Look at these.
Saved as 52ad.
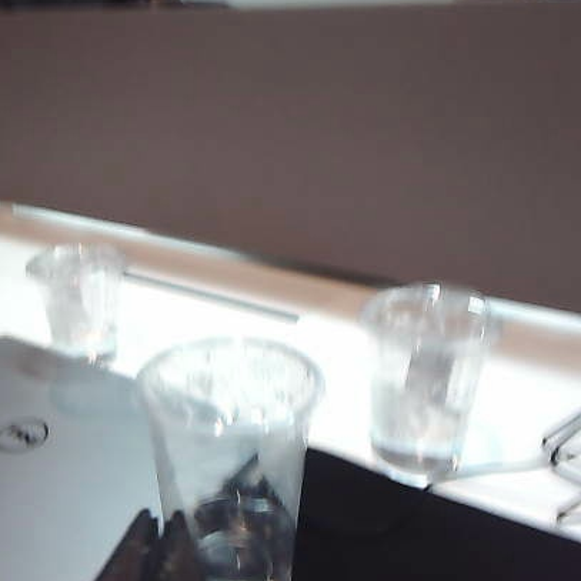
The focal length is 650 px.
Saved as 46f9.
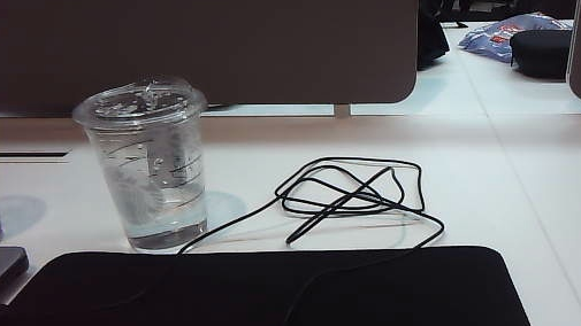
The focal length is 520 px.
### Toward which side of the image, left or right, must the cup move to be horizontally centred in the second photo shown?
Right.

